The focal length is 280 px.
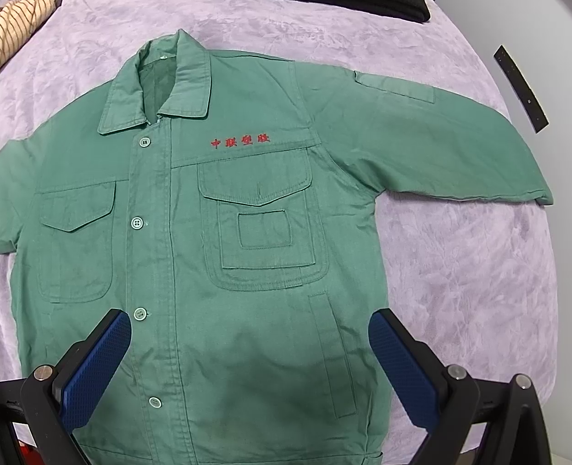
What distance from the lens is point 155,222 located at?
30.2 centimetres

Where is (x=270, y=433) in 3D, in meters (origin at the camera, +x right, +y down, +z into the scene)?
(-0.010, 0.214, 0.245)

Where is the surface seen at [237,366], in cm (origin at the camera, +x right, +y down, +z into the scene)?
(-4.6, 13.4, 25.7)

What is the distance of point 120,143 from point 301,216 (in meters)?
0.260

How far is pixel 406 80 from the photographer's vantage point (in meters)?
0.351

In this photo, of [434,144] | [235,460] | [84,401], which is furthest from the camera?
[434,144]

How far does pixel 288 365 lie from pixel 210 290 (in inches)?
4.39

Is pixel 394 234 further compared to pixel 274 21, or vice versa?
pixel 274 21

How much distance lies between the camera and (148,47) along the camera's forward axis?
1.133 feet

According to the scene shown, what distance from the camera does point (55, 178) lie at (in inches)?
11.99

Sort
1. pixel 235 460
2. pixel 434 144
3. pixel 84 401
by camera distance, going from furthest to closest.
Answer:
pixel 434 144 → pixel 235 460 → pixel 84 401

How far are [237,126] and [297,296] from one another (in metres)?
0.216

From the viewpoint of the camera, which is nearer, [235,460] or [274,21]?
[235,460]

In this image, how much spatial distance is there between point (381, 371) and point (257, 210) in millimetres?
227

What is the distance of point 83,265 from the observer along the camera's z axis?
0.924ft

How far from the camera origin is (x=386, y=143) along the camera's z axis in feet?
1.087

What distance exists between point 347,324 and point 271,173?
18.8 cm

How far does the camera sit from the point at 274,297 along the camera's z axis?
0.283m

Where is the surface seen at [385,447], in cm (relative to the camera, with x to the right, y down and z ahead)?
(12.8, 25.3, 24.9)

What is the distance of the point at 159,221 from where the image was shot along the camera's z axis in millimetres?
303

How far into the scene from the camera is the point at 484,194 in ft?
1.021

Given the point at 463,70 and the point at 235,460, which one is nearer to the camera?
the point at 235,460

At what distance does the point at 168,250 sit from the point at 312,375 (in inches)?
8.07
